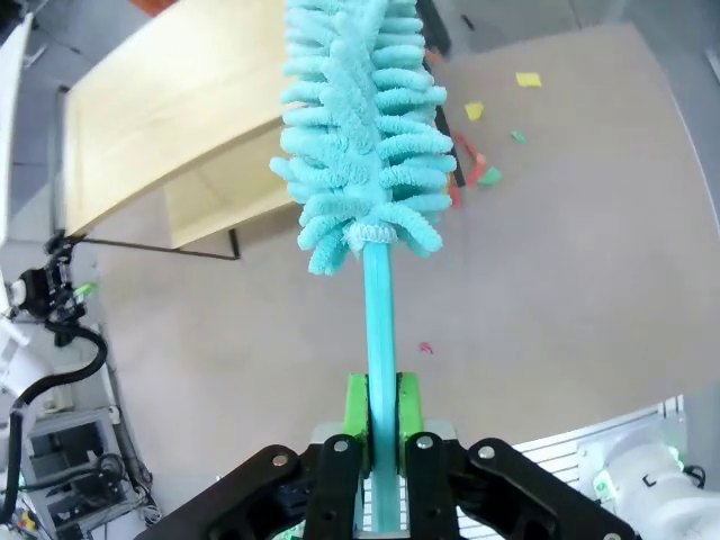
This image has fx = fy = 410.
Camera-wise, the spot at (55,28) or the teal duster at (360,135), which is closer?
teal duster at (360,135)

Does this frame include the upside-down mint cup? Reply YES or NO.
NO

How far are the spot at (357,335) and the spot at (129,397) from each other in centimeters? Number only.
56.0

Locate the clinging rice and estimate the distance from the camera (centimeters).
clinging rice not visible

How far are the spot at (281,502) and the spot at (384,147) from each other in centimeters? Number only.
11.4

